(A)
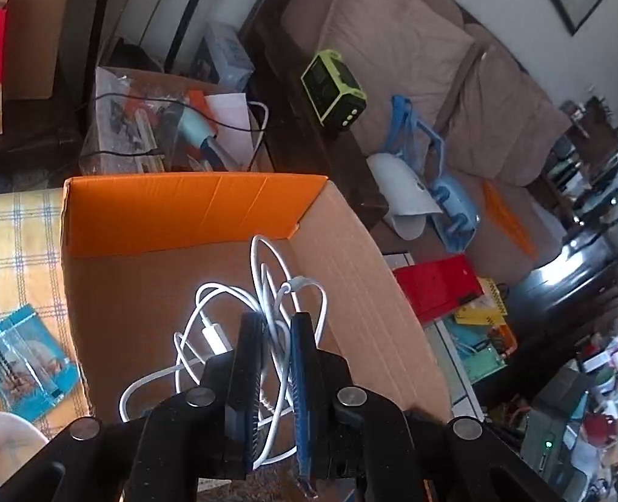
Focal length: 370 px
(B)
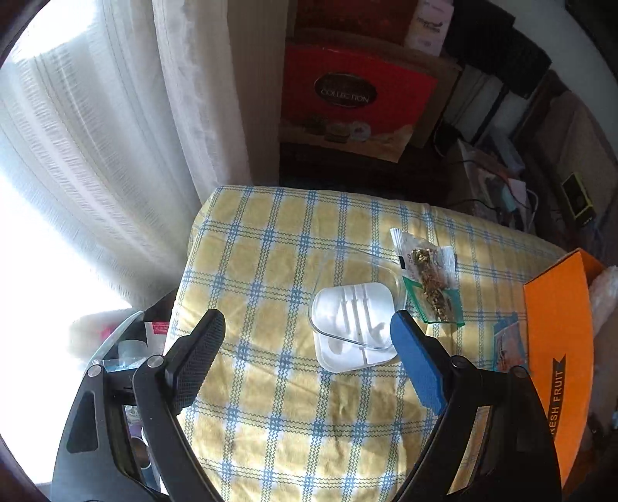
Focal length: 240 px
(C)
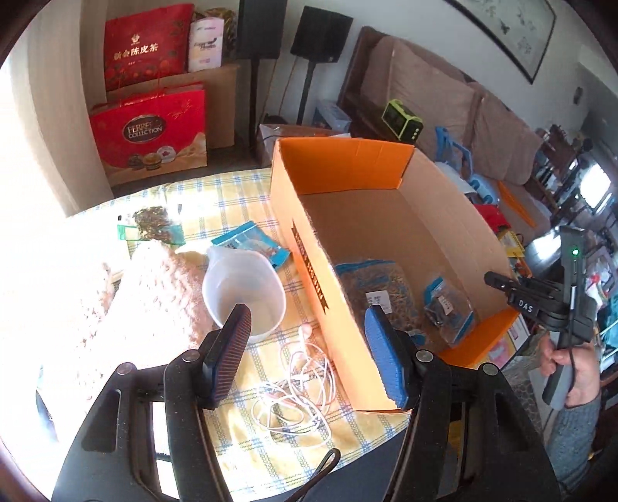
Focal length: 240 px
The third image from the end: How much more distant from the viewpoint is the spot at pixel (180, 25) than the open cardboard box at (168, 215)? around 48.8 centimeters
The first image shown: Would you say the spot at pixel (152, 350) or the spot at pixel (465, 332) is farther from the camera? the spot at pixel (465, 332)
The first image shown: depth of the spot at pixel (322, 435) around 7.4 centimeters
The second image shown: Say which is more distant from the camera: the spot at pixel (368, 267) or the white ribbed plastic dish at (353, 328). the spot at pixel (368, 267)
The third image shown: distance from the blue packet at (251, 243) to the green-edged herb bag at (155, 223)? around 12.8 centimeters
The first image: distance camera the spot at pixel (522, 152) around 161.7 centimeters
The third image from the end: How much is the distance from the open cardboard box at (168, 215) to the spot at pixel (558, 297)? around 321.7 centimeters
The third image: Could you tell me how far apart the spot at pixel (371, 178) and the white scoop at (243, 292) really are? around 26.9 centimeters
